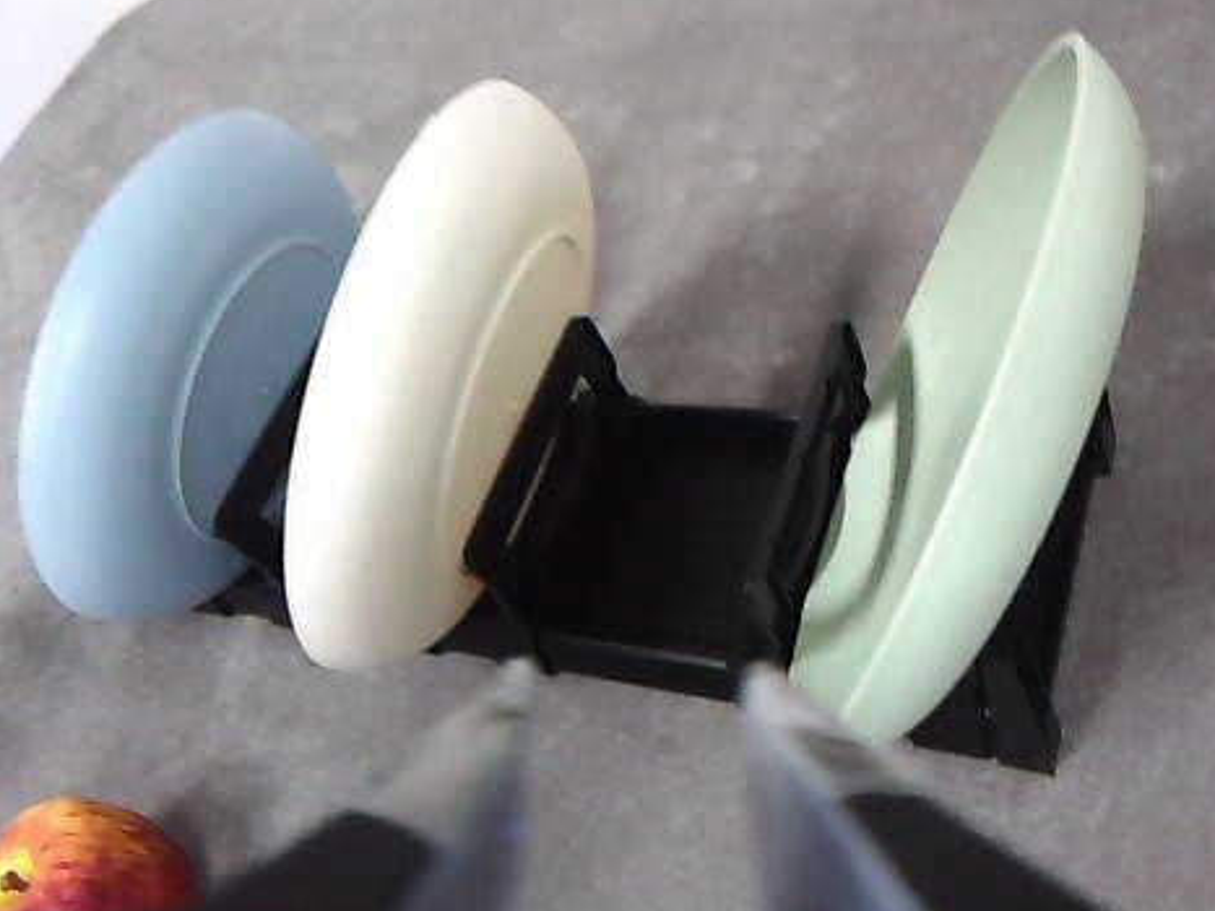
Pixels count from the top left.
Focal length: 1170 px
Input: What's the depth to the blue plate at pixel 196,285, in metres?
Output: 0.380 metres
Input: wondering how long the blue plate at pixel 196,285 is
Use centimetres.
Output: 18.4 centimetres
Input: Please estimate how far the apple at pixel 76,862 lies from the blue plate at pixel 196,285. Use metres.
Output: 0.194 metres
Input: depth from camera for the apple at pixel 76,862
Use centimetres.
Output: 38.7 centimetres
